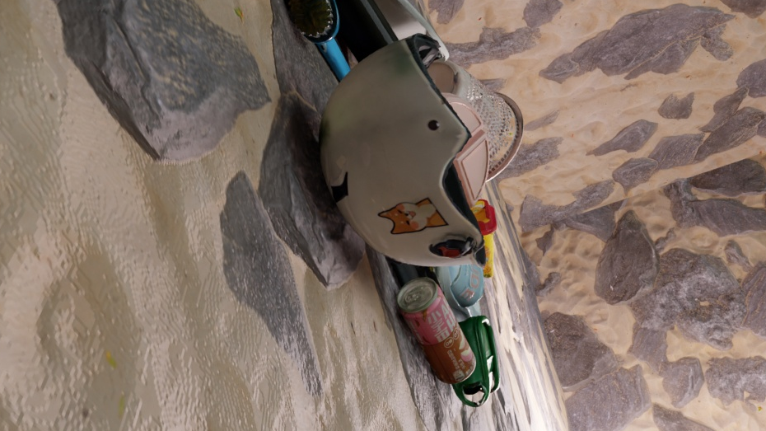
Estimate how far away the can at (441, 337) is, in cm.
96.1
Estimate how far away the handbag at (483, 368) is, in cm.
112.0
